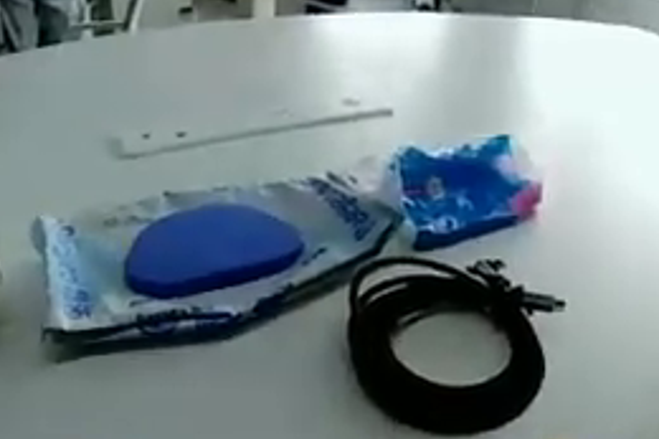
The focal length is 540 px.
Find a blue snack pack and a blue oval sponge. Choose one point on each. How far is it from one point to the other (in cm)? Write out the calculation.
Blue snack pack: at (472, 189), depth ≈ 40.8 cm
Blue oval sponge: at (209, 247), depth ≈ 31.8 cm
Offset across the image ≈ 19.0 cm
Depth offset = 40.8 - 31.8 = 9.0 cm
Distance = √(offset across the image² + depth offset²) = √(19.0² + 9.0²) = 21.0 cm
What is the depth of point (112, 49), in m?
0.809
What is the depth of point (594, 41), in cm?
116.4
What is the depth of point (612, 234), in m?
0.383
